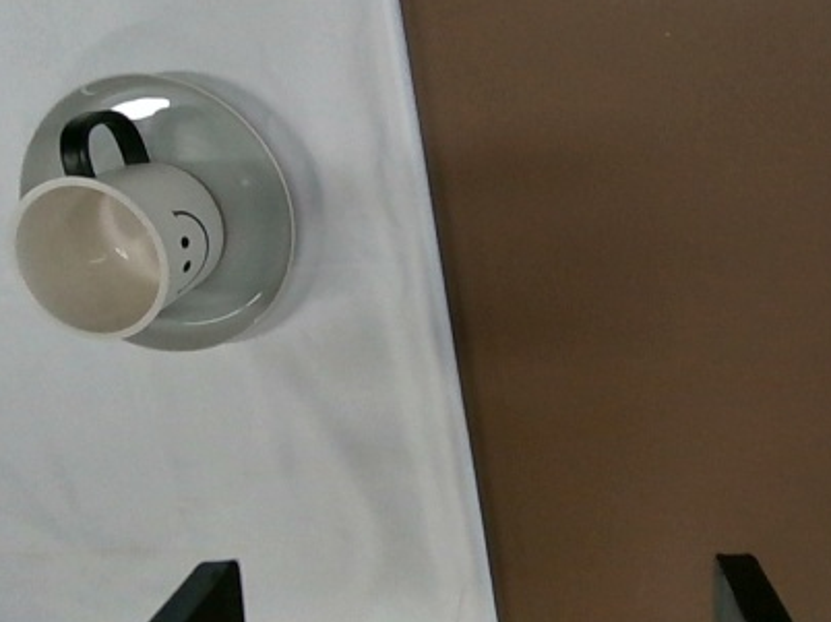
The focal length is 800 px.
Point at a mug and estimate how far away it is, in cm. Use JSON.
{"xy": [116, 244], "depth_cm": 50.6}
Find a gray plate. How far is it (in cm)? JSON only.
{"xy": [193, 133], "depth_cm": 49.8}
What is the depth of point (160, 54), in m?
0.491
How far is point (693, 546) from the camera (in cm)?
55.8
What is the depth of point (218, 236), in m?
0.503
